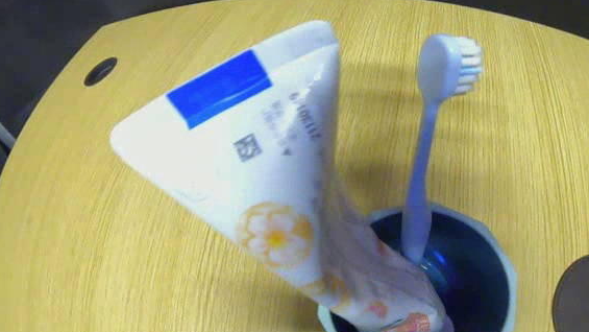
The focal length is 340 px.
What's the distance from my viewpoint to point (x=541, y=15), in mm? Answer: 308
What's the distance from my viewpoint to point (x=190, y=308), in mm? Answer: 253
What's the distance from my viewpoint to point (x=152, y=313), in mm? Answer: 256
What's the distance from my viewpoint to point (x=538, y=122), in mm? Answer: 277
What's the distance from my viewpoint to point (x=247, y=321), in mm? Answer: 238
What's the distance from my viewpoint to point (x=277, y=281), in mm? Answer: 251
